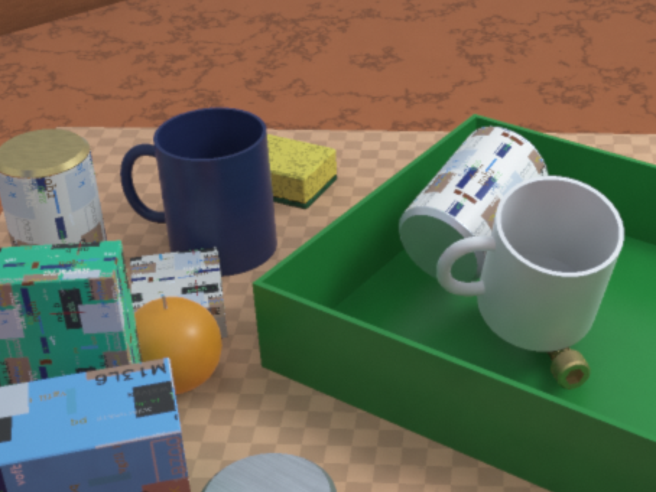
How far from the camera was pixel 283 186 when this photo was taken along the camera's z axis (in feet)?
3.618

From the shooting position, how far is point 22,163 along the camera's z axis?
3.198ft

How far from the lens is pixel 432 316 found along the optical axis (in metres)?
0.959

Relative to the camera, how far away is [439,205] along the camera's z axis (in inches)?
35.56

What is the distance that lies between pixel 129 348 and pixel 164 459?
0.126 metres

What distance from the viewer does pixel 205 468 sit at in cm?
84.0

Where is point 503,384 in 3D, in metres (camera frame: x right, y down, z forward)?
(0.110, 0.087, 0.779)

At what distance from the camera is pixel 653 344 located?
91.4cm

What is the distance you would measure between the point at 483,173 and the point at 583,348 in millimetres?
149

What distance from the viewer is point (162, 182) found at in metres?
1.005

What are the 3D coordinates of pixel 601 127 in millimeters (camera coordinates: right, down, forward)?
(640, -278, 2901)

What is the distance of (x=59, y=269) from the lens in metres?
0.736

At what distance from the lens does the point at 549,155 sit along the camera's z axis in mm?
1045

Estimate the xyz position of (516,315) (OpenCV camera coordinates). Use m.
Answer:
(0.130, 0.048, 0.859)
